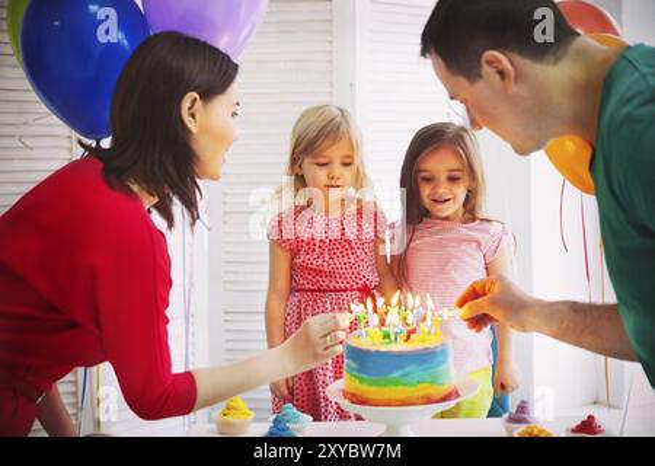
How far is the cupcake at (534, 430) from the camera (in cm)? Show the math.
Endpoints: (514, 434), (553, 434)
Actual size ≈ 8.2 cm
Apparent size = 553 - 514 = 39 px
Focal length ≈ 740 px
Depth = focal length · actual size / apparent size = 740 · 8.2 / 39 = 155.6 cm
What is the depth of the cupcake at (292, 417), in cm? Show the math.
Endpoints: (291, 403), (269, 435)
Actual size ≈ 8.1 cm
Apparent size = √((291 - 269)² + (435 - 403)²) = 39 px
Depth = focal length · actual size / apparent size = 740 · 8.1 / 39 = 153.7 cm
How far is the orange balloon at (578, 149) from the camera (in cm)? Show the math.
Endpoints: (603, 33), (572, 186)
Actual size ≈ 32.7 cm
Apparent size = √((603 - 572)² + (186 - 33)²) = 156 px
Depth = focal length · actual size / apparent size = 740 · 32.7 / 156 = 155.1 cm
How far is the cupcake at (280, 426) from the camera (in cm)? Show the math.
Endpoints: (264, 434), (296, 434)
Actual size ≈ 6.5 cm
Apparent size = 296 - 264 = 32 px
Depth = focal length · actual size / apparent size = 740 · 6.5 / 32 = 150.3 cm
